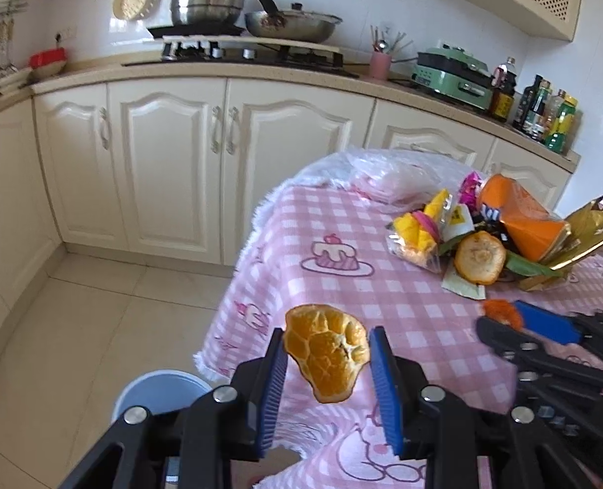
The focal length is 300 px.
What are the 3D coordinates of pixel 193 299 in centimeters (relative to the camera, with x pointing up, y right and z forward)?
(-19.9, -40.7, 107.1)

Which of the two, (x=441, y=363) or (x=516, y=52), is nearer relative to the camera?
(x=441, y=363)

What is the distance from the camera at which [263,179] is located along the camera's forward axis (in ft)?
2.979

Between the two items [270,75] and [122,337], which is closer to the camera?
[270,75]

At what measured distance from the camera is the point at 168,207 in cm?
97.4

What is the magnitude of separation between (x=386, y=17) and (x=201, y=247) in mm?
1223

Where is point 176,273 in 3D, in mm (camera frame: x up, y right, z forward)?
(-111, -510, 1163)

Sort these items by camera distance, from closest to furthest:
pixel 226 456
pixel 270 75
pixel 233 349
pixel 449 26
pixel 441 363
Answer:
pixel 226 456, pixel 441 363, pixel 233 349, pixel 270 75, pixel 449 26

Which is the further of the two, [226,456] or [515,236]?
[515,236]

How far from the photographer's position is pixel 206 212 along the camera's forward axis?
98.2 centimetres

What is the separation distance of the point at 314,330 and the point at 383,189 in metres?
0.205

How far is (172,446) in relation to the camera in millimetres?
65

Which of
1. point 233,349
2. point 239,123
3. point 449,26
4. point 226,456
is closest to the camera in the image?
point 226,456

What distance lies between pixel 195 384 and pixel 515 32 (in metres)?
1.876

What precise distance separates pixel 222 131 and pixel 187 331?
2.135 ft

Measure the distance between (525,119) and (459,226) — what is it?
107.0 cm

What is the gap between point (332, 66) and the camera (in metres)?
0.942

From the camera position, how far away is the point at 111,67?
735 millimetres

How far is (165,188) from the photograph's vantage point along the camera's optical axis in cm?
93.2

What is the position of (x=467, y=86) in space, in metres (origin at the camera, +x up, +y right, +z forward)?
(0.525, 0.522, 0.781)

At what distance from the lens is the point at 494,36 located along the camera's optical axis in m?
0.967

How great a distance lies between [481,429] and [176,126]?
950mm

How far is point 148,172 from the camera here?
0.895m
